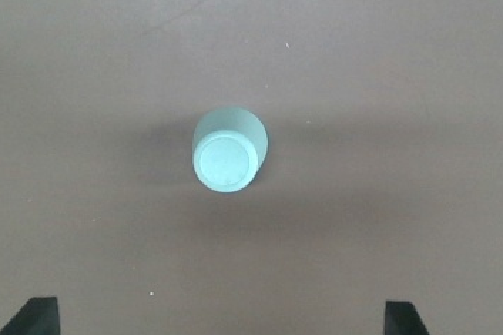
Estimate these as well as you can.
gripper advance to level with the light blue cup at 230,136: 0.312 m
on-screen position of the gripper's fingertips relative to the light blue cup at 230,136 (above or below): below
